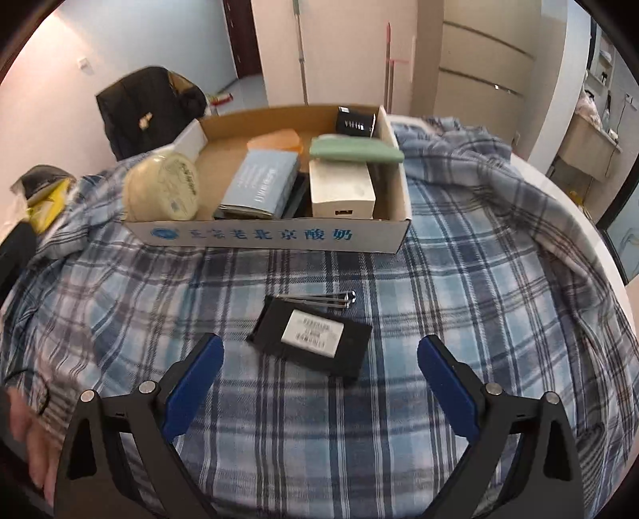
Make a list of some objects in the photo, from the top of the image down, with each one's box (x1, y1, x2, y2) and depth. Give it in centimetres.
white box: [123, 105, 412, 253]; 27.6 cm
black box: [335, 107, 376, 138]; 22.7 cm
orange plastic object: [247, 129, 304, 154]; 23.5 cm
green soap bar: [309, 135, 405, 163]; 16.7 cm
blue-gray box: [218, 150, 299, 219]; 17.6 cm
white box: [309, 159, 375, 220]; 16.4 cm
metal tweezers: [275, 291, 356, 310]; 15.5 cm
black box: [247, 296, 372, 381]; 13.2 cm

